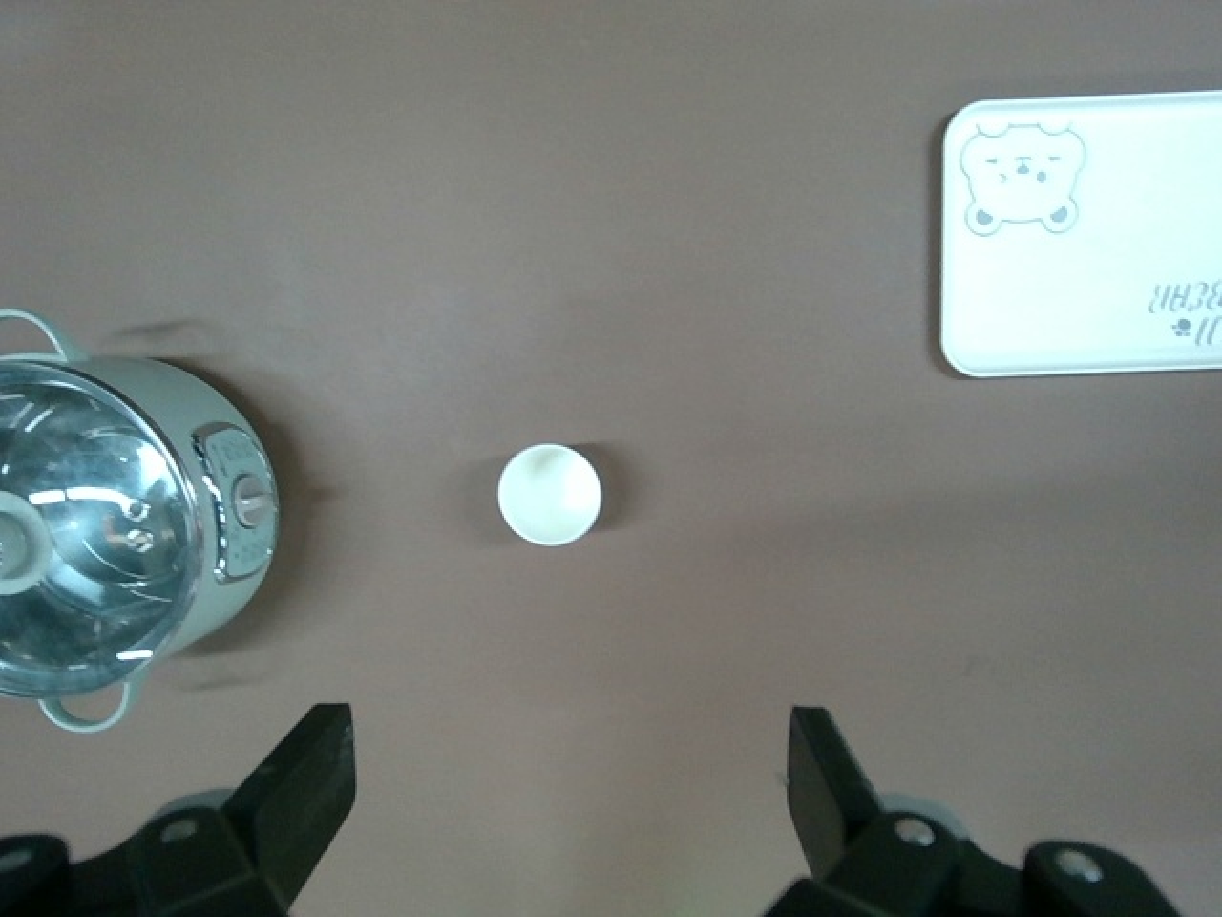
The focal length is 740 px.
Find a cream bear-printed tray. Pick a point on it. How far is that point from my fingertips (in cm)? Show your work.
Where the fingertips would meet: at (570, 746), depth ≈ 16.4 cm
Cream bear-printed tray: at (1079, 201), depth ≈ 60.7 cm
Forward = object depth - fingertip depth = 60.7 - 16.4 = 44.3 cm
Right of the fingertips ≈ 39.3 cm
Down from the fingertips ≈ -28.2 cm
Distance = √(forward² + right² + down²) = √(44.3² + 39.3² + (-28.2)²) = 65.6 cm
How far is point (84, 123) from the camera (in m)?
0.610
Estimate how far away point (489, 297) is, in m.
0.624
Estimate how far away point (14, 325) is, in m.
0.629
